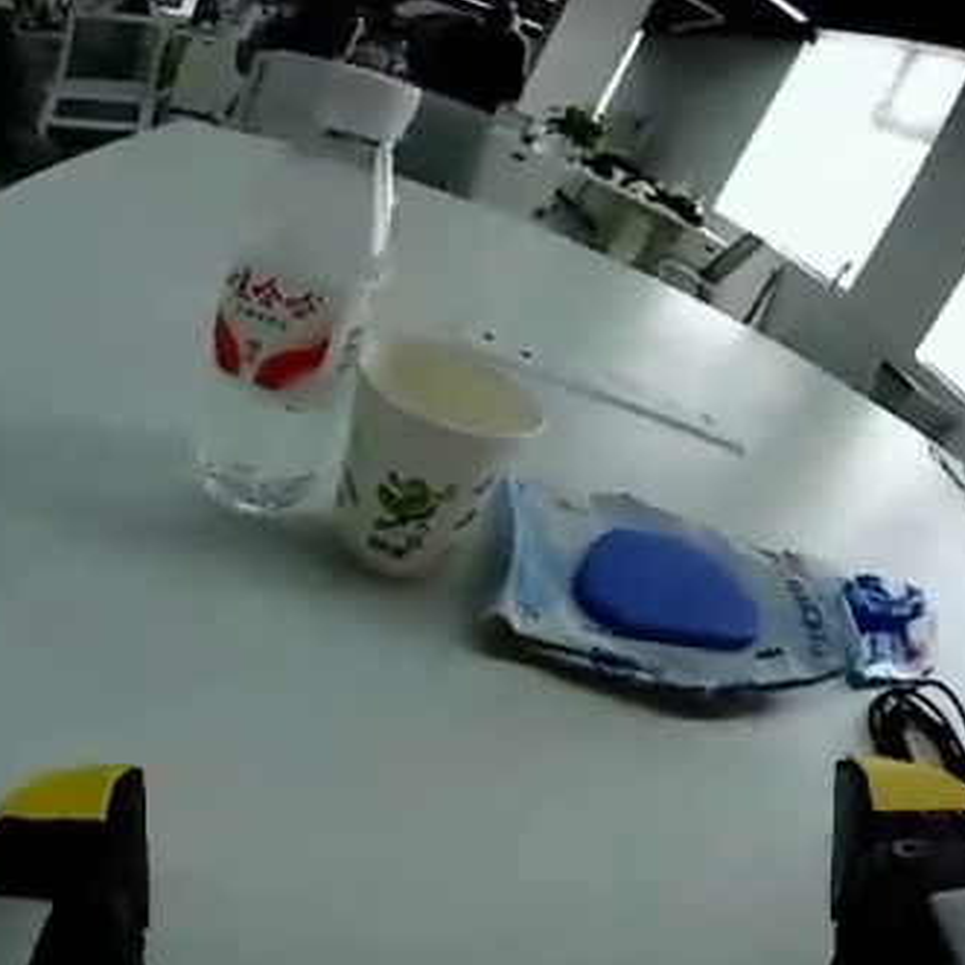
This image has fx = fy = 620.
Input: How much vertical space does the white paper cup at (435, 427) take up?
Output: It's 78 millimeters tall.
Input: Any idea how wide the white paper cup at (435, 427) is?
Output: I'd say 60 millimeters.
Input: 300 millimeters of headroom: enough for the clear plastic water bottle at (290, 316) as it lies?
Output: Yes
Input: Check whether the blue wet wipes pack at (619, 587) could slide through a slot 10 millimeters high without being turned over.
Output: No
